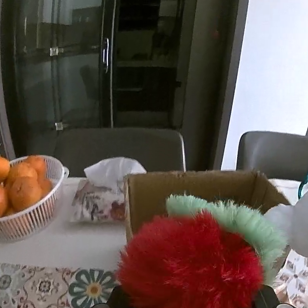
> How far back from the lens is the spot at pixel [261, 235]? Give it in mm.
88 mm
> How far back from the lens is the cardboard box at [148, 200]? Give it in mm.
390 mm
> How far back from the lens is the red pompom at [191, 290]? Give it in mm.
75 mm
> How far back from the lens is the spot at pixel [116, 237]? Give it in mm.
450 mm
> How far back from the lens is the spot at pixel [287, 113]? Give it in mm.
1402 mm
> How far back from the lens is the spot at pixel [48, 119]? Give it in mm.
1531 mm
